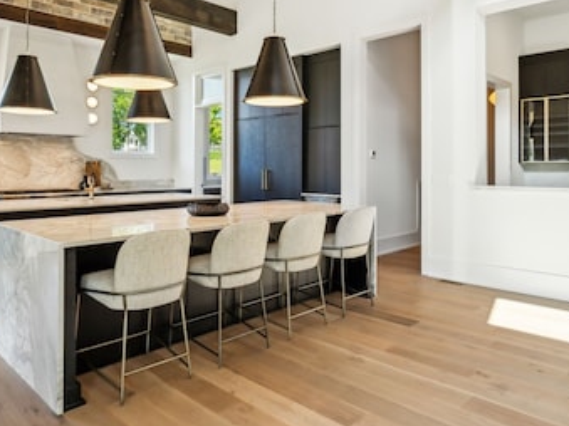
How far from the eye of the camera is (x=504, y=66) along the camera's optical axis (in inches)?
225

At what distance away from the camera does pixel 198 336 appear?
3.38 metres

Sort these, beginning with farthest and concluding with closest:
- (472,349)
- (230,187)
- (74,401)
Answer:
1. (230,187)
2. (472,349)
3. (74,401)

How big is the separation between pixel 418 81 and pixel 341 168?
207 cm

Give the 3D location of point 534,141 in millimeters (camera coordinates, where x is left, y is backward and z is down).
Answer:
(-3106, -5933, -908)

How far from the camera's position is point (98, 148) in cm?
765

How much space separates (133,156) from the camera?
26.5 ft

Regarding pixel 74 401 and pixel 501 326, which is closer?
pixel 74 401

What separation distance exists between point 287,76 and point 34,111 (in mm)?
2258

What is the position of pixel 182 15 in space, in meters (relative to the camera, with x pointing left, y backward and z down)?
(1.41, -6.22, -2.71)

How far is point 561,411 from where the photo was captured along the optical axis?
244cm

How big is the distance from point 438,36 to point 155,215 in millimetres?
3383

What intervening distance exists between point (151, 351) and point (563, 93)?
5463mm

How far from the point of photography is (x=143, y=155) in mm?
8232

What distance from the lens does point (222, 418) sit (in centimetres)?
233

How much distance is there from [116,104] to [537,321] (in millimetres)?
6831

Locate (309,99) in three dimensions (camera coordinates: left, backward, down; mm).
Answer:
(-332, -6290, -1543)

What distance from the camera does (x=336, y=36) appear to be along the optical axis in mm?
5680

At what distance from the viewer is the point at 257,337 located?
11.1 ft

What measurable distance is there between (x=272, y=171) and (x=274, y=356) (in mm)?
3965

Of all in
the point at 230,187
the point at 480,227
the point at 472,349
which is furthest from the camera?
the point at 230,187

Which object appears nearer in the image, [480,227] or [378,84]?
[480,227]

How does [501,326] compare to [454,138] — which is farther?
[454,138]
